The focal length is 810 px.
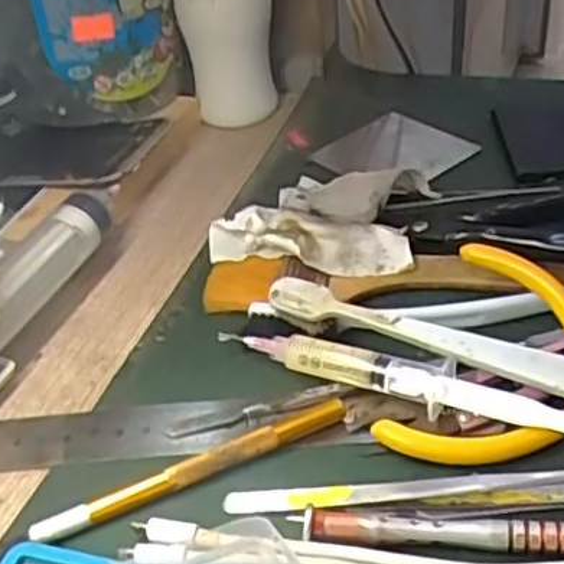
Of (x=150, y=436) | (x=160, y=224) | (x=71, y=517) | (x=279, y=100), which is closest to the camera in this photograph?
(x=71, y=517)

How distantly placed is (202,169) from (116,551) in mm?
254

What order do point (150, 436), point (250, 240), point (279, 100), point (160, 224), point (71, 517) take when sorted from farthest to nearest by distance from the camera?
point (279, 100) → point (160, 224) → point (250, 240) → point (150, 436) → point (71, 517)

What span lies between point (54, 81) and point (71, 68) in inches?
0.56

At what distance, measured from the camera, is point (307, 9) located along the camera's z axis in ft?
1.629

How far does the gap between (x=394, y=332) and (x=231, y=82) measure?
22.6 cm

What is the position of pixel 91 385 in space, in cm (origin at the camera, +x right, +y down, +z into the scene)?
(-7.8, 4.2, 32.8)

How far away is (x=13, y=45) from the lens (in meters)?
0.448

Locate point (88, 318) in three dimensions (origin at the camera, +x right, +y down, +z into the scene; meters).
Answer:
(-0.087, 0.016, 0.364)

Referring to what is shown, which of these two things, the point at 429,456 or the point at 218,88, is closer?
the point at 429,456

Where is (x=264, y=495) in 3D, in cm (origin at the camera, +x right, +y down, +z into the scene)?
(-0.6, 7.2, 26.9)

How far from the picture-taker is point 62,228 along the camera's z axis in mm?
356

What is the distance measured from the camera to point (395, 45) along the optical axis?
50.1cm

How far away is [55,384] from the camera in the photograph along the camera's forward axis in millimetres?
331

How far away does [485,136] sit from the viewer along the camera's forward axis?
1.451ft

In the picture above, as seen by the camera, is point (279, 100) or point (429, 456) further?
point (279, 100)

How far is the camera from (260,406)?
30.0cm

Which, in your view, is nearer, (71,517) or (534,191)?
(71,517)

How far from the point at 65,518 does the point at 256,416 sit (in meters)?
0.077

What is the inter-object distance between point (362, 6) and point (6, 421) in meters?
0.311

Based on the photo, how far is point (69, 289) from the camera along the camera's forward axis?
0.385 m

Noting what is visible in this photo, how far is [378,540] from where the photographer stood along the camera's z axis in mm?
247

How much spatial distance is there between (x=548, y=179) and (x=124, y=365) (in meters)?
0.221
